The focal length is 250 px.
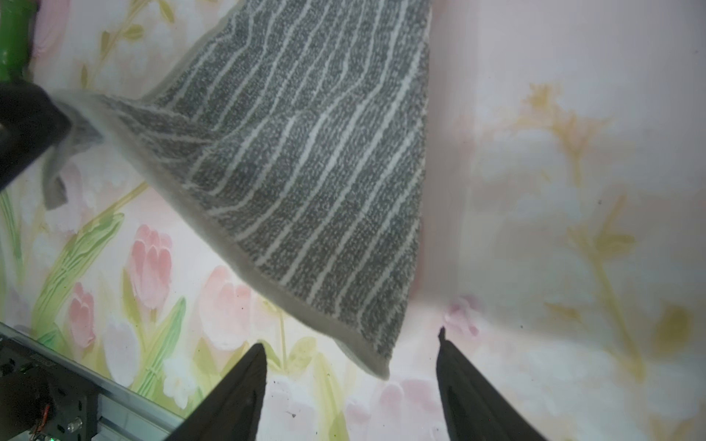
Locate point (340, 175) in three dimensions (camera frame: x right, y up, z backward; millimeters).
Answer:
(-5, 25, -153)

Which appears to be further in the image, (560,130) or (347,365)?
(347,365)

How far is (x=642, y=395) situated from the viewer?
0.122 meters

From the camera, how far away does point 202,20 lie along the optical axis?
0.206 m

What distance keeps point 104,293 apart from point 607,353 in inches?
16.08

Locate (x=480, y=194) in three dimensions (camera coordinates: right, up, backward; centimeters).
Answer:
(7.6, 1.3, -14.4)

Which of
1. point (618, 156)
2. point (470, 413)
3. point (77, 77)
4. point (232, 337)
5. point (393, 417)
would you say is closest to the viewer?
point (470, 413)

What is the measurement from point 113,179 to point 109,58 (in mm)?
113

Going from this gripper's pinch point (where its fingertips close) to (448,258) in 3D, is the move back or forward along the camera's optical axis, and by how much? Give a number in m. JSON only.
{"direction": "forward", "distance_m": 0.054}

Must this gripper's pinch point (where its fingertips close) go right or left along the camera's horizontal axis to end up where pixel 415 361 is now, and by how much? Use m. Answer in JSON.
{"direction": "right", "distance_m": 0.041}

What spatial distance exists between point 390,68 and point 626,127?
123 mm

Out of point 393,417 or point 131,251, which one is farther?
point 131,251

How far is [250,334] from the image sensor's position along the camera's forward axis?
196 millimetres

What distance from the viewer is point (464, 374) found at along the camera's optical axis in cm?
7.6

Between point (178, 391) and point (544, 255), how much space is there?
30.4 centimetres

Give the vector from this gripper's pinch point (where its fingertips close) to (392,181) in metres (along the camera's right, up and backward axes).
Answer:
(0.026, 0.072, -0.056)

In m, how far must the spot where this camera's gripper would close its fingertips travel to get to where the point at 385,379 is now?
0.077

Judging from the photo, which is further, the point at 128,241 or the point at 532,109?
the point at 128,241

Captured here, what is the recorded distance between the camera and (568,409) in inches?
5.18

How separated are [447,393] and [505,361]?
0.258 feet

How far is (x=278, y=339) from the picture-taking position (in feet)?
0.617

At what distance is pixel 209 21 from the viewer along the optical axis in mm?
203

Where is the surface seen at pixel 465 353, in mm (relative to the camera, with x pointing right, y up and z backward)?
(69, -75, -147)

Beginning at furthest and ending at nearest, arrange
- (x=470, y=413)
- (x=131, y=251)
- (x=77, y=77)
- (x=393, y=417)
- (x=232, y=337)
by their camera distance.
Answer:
(x=77, y=77) > (x=131, y=251) > (x=232, y=337) > (x=393, y=417) > (x=470, y=413)

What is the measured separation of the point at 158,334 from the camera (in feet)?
0.758

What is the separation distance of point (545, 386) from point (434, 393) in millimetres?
59

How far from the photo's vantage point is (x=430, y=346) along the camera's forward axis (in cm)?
15.3
